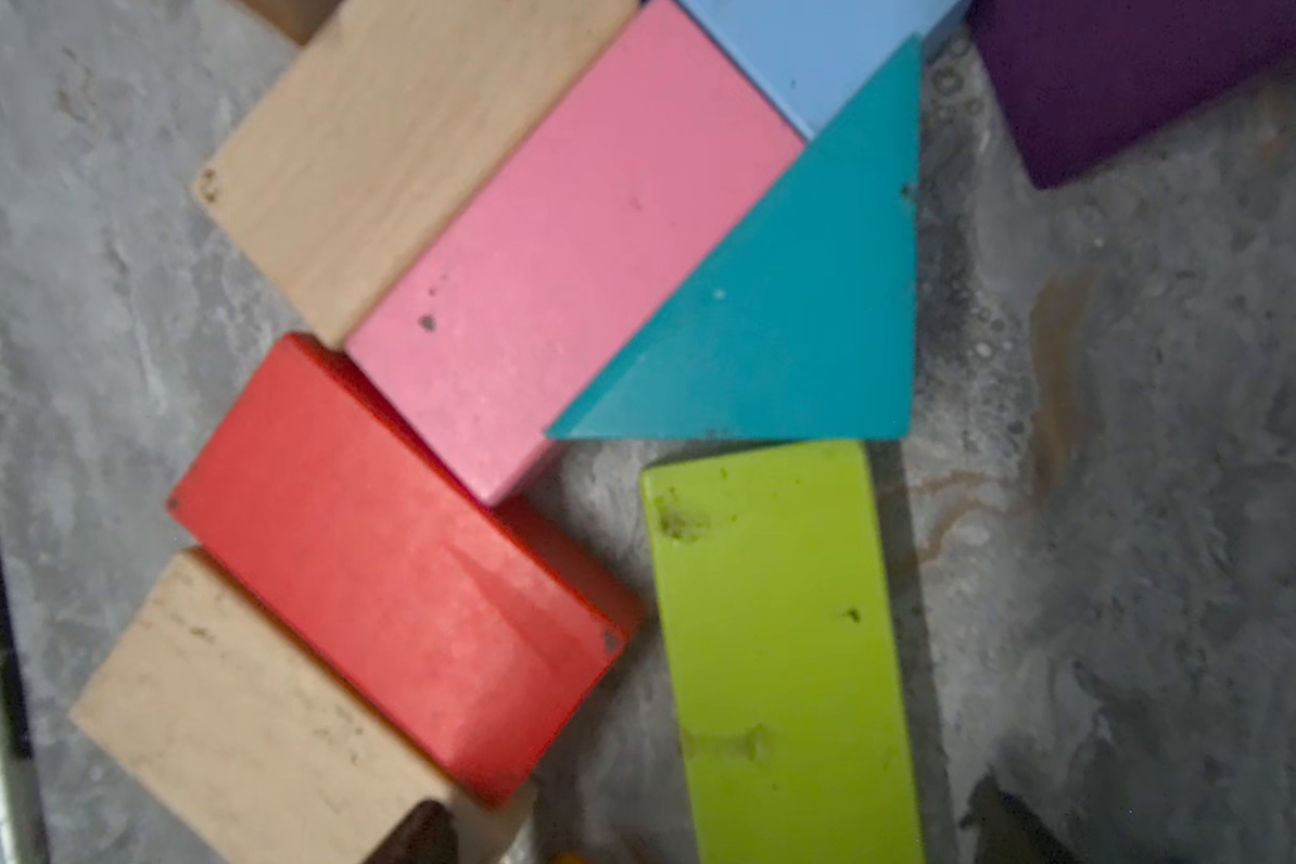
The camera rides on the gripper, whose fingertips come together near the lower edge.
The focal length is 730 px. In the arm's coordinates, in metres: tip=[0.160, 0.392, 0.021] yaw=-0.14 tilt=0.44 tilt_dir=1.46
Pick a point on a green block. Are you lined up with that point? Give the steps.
Green block: at (783, 682)
Spot straight below the gripper: (725, 841)
Error right in the image ≈ 0.007 m
Error up in the image ≈ 0.020 m
Image right, in the arm's axes = (cos(yaw), sin(yaw)) = (cos(-0.14), sin(-0.14)) = (0.990, -0.140)
Image up, in the arm's axes = (-sin(yaw), cos(yaw)) = (0.140, 0.990)
Move = error right * image right + error up * image up = 0.007 * (0.990, -0.140) + 0.020 * (0.140, 0.990) = (0.010, 0.019) m
New position = tip + move = (0.160, 0.392) + (0.010, 0.019) = (0.170, 0.411) m
Distance to move = sqrt(0.010^2 + 0.019^2) = 0.021 m
Lined up (within 0.02 m)? 0.021 >= 0.02, so no
